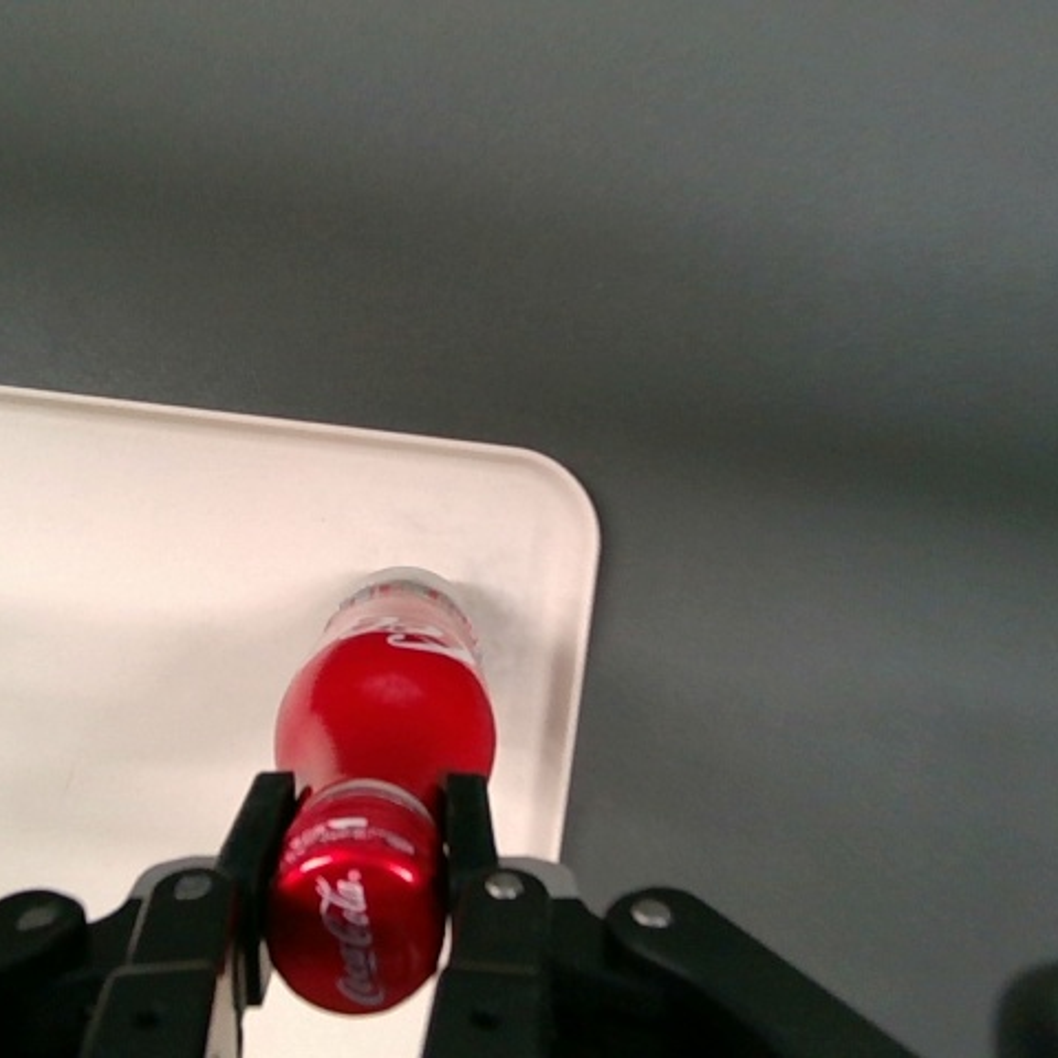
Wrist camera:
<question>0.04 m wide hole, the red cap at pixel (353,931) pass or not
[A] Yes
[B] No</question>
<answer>A</answer>
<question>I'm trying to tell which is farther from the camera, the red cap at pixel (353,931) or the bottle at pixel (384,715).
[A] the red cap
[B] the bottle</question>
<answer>B</answer>
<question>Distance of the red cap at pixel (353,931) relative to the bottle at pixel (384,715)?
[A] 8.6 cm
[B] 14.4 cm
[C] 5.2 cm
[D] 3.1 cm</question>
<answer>C</answer>
